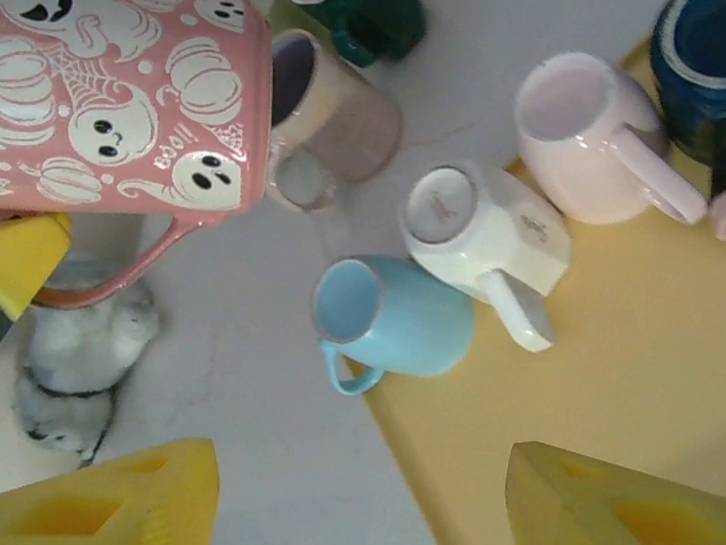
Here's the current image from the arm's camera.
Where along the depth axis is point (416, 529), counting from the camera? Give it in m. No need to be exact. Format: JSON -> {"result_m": 0.39}
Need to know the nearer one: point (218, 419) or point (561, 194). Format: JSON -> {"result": "point (561, 194)"}
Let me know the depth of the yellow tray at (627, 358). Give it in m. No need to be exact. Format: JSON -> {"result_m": 0.33}
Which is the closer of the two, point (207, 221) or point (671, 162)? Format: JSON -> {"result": "point (207, 221)"}
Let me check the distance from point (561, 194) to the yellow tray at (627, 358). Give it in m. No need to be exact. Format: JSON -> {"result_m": 0.11}
